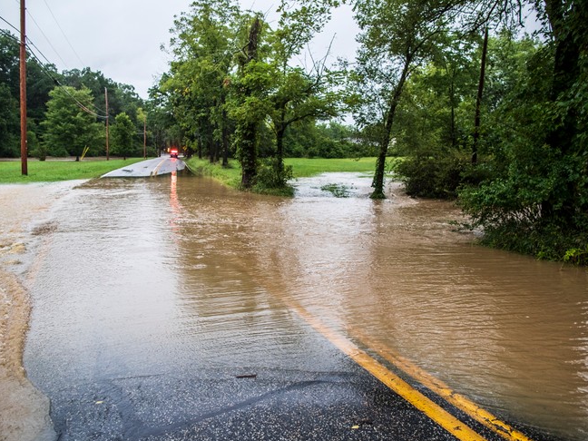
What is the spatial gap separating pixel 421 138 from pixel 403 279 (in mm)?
15734

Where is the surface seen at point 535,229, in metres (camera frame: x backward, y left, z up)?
(-8.35, -4.57, -0.16)

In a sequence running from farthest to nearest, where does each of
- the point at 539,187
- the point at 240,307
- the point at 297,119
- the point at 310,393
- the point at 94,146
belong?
1. the point at 94,146
2. the point at 297,119
3. the point at 539,187
4. the point at 240,307
5. the point at 310,393

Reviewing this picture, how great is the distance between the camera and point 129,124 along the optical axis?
2992 inches

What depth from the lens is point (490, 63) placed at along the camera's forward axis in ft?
75.0

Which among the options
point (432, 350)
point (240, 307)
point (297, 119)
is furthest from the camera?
point (297, 119)

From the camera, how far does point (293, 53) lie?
2017cm

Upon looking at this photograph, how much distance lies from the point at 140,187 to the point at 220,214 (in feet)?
32.0

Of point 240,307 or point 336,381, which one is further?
point 240,307

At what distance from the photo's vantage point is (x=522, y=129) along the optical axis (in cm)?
821

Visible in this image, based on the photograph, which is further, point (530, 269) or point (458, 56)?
point (458, 56)

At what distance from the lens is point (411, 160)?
21.5m

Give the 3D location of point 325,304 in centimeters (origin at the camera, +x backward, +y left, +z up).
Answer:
(-537, -38, -103)

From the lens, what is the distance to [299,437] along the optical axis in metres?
2.70

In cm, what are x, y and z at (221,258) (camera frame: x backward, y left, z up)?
(-771, 128, -67)

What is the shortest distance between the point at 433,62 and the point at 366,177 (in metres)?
15.4

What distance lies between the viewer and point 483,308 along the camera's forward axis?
5.23 meters

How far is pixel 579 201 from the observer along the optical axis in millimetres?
7505

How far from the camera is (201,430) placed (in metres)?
2.76

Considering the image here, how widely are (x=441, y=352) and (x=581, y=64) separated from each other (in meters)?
5.74

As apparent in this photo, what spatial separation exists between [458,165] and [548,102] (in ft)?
38.4

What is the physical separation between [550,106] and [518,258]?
2685mm

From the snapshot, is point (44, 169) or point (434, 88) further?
point (44, 169)
